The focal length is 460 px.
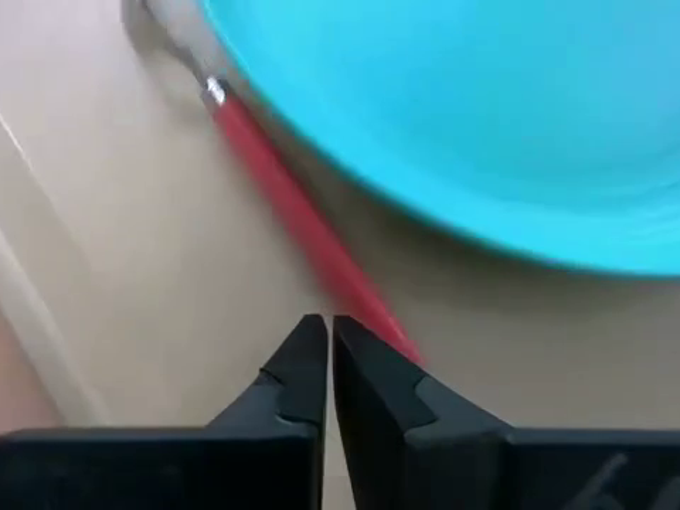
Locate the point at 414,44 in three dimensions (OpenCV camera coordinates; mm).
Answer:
(24, -70, 156)

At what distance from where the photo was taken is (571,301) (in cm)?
14.9

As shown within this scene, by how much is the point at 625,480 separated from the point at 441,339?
0.10 metres

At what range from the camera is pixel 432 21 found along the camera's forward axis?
158mm

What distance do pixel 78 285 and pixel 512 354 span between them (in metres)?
0.13

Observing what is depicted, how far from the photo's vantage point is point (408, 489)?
5.6cm

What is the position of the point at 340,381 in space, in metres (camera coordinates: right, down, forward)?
(0.000, 0.025, 0.092)

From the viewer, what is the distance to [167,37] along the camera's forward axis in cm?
15.7

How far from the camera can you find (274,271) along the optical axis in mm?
140

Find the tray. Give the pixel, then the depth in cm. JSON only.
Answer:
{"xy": [97, 241], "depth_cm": 13.6}

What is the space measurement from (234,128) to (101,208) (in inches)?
1.96

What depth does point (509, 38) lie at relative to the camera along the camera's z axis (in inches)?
6.37

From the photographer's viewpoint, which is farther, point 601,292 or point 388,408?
point 601,292

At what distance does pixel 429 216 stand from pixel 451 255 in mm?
33

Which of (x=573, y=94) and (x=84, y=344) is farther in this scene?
(x=573, y=94)

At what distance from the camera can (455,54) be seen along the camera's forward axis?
0.16 m

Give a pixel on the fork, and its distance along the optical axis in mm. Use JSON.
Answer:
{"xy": [295, 227], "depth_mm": 142}

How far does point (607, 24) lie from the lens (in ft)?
0.55

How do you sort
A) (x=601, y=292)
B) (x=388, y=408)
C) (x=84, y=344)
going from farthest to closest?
(x=601, y=292), (x=84, y=344), (x=388, y=408)

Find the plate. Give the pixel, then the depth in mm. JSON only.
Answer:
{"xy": [522, 114], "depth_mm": 155}
